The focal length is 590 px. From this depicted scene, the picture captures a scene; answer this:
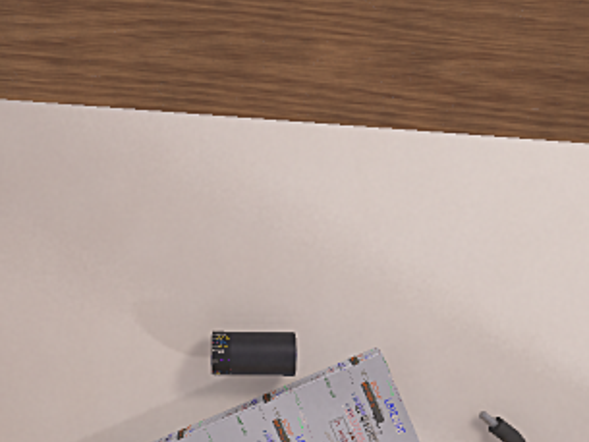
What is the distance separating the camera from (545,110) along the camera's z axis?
1.005 m

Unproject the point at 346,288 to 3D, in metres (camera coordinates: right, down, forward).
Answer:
(0.031, 0.043, 0.365)

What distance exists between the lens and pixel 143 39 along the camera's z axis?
3.080 feet

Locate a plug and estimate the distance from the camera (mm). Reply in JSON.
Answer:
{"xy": [503, 431], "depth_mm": 365}

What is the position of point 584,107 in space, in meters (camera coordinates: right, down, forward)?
(0.457, -0.177, 1.011)

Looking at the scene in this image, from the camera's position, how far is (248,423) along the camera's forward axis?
0.347 meters

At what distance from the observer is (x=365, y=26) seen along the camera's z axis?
0.974m

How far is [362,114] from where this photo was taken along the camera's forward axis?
976 millimetres

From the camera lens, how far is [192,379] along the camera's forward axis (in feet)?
1.171

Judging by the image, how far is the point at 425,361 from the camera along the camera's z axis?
0.371 m

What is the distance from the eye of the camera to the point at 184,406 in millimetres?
357

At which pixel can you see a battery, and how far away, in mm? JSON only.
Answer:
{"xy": [253, 354], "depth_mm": 335}
